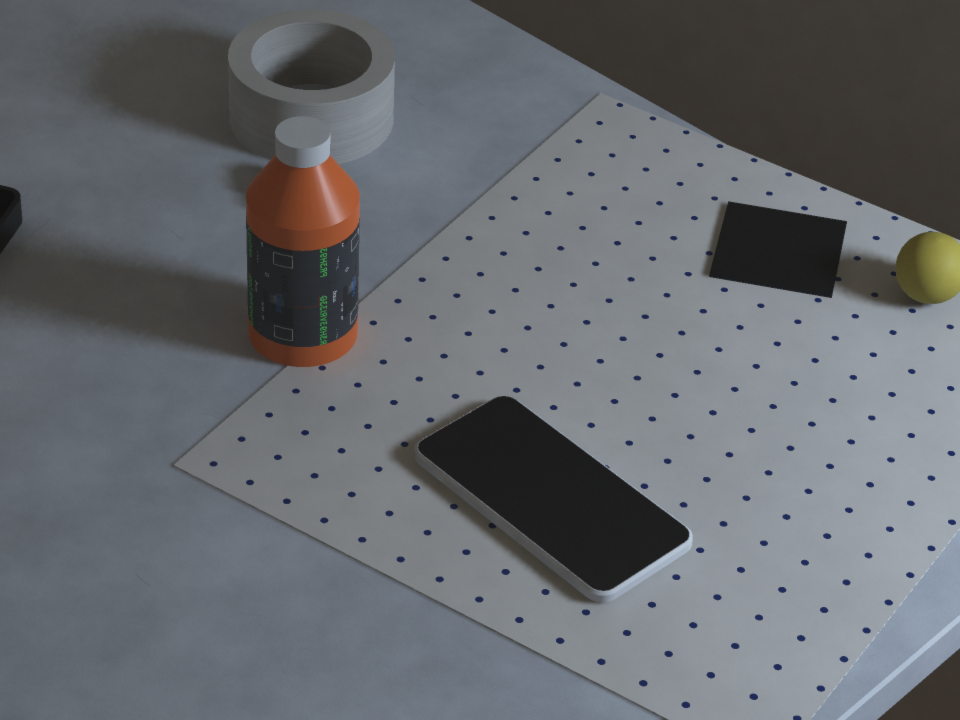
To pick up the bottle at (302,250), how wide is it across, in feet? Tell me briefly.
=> 0.2 feet, roughly.
